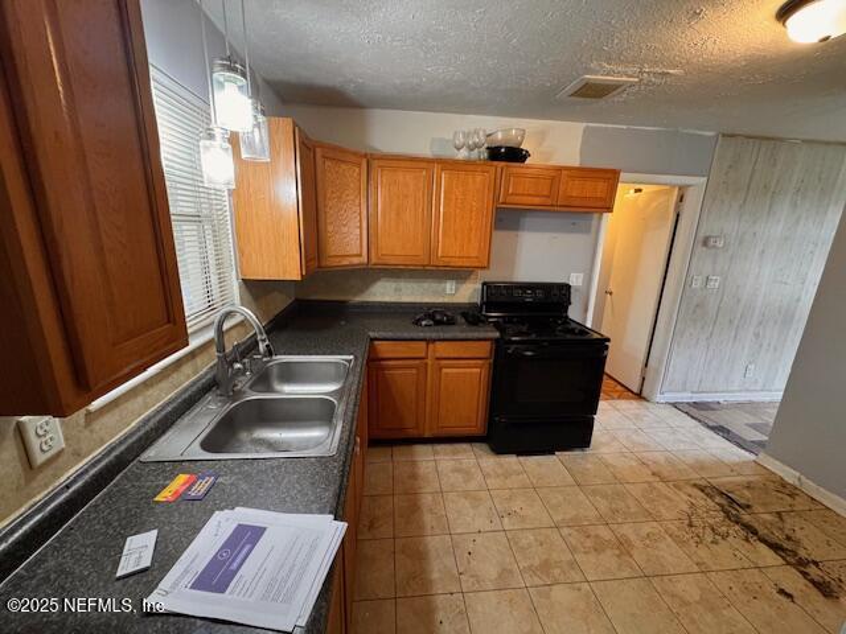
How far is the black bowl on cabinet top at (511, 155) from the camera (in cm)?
243.4
